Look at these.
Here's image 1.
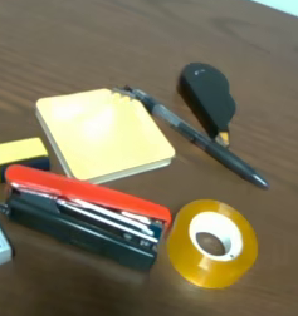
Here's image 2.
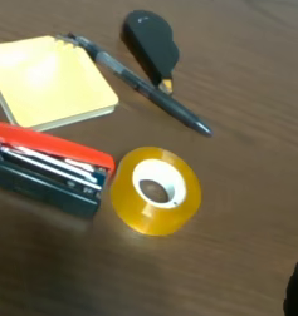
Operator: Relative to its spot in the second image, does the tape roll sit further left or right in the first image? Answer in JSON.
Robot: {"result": "right"}
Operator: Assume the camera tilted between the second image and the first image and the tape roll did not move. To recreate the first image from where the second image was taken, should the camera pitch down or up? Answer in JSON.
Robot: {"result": "up"}
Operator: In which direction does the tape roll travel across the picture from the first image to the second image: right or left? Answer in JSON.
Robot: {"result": "left"}
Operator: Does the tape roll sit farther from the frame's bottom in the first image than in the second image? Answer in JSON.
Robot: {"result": "no"}
